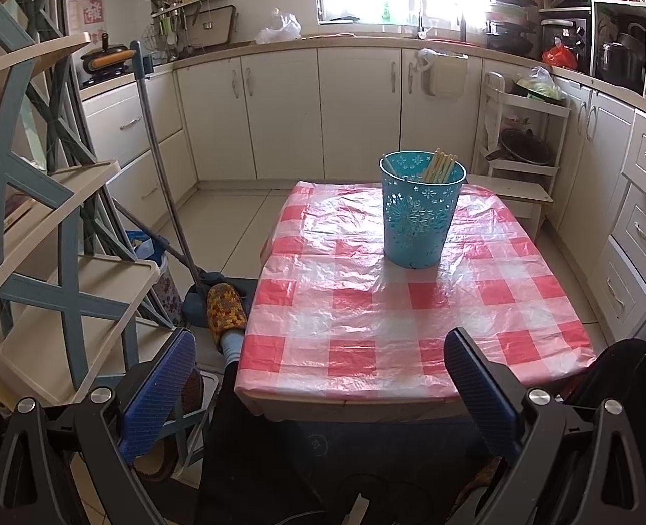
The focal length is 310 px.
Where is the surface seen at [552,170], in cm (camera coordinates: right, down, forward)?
(101.4, -38.4, 103.6)

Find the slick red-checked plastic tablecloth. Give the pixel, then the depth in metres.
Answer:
(370, 315), 0.419 metres

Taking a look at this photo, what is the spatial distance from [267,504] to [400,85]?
144.4 centimetres

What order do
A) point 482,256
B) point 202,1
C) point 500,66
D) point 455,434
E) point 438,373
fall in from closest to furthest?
1. point 438,373
2. point 482,256
3. point 455,434
4. point 500,66
5. point 202,1

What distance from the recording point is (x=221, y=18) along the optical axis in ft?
4.474

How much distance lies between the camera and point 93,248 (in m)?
0.410

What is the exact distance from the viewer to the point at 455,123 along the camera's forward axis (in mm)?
1225

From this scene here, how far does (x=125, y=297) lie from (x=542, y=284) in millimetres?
640

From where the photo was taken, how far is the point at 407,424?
2.182 ft

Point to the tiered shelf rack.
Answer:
(44, 229)

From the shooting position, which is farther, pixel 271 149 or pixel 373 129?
pixel 271 149

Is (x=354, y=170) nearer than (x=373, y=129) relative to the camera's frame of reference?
No

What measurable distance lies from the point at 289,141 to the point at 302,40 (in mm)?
508

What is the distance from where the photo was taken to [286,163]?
1.518 m

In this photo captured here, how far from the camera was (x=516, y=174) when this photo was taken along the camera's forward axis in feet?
3.693

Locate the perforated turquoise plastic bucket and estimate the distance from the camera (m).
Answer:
(422,209), 0.409 m

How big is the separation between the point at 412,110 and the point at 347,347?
122.2 centimetres

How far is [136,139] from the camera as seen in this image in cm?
109.2

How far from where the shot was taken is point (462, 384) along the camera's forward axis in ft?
0.306

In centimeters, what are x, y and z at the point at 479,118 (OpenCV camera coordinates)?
(72.9, -65.5, 118.1)

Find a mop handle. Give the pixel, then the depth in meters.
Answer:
(160, 169), 0.586 meters
